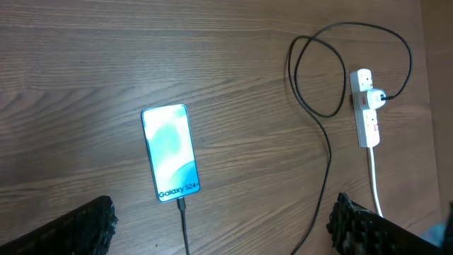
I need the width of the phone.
0.073 metres
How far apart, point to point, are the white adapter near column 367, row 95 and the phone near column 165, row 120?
0.490 metres
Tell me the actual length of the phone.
0.157 metres
